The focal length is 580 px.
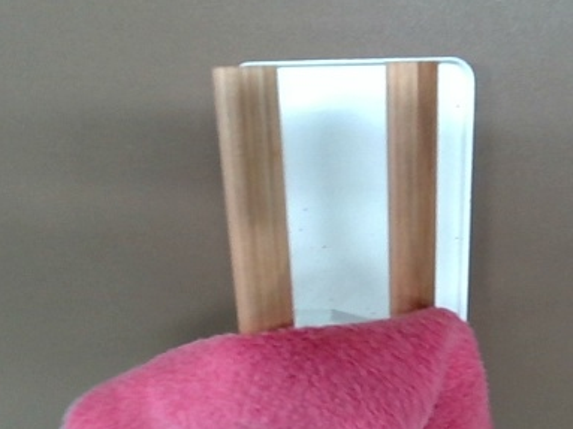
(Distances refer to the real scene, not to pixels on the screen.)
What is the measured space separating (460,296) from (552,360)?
2.43 inches

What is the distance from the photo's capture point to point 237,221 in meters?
0.144

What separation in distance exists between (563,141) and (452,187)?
53 mm

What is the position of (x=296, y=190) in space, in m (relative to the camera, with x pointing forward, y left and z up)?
(0.269, -0.005, 0.011)

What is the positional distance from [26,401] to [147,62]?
197 millimetres

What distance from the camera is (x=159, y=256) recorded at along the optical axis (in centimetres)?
29.2

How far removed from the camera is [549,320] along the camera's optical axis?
0.877 feet

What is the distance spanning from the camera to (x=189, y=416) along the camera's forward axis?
0.487 ft

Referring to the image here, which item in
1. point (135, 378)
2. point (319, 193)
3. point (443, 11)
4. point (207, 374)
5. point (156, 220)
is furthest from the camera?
point (156, 220)

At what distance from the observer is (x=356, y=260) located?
272mm

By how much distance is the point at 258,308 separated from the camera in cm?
14.9

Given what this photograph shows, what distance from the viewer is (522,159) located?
9.86 inches

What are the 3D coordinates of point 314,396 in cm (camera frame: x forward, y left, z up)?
(13.2, -0.7, -4.2)

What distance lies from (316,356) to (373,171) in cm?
13.6

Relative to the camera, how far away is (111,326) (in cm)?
30.7

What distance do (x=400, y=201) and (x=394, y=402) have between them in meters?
0.059

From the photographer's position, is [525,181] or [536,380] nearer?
[525,181]

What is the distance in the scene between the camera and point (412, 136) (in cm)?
15.8

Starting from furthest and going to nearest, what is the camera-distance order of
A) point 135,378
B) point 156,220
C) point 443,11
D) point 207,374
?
point 156,220 → point 443,11 → point 135,378 → point 207,374

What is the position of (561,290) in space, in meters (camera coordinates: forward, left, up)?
(0.263, -0.132, -0.036)

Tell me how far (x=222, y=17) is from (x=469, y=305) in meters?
0.172

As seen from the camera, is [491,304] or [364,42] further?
[491,304]

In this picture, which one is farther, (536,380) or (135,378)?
(536,380)
